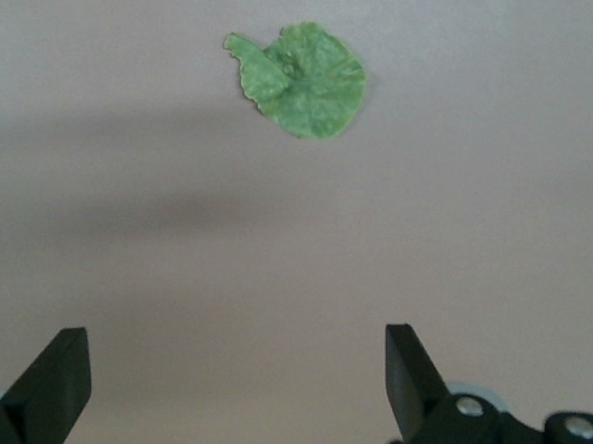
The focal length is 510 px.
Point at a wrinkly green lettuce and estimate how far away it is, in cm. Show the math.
Location: (304, 81)
Opposite edges: (259, 109), (333, 36)
Size in pixels = √((333 - 259)² + (109 - 36)²) = 104 px
Real size ≈ 10.1 cm
Distance = focal length · real size / size in pixels = 510 · 10.1 / 104 = 49.5 cm
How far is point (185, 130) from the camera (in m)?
0.509
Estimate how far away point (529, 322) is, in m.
0.535
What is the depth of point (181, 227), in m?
0.525
